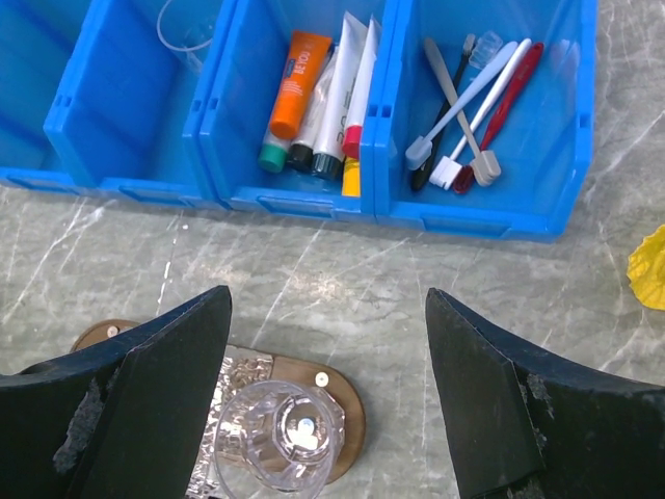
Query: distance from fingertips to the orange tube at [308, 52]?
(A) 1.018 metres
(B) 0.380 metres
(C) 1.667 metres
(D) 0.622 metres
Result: (B) 0.380 metres
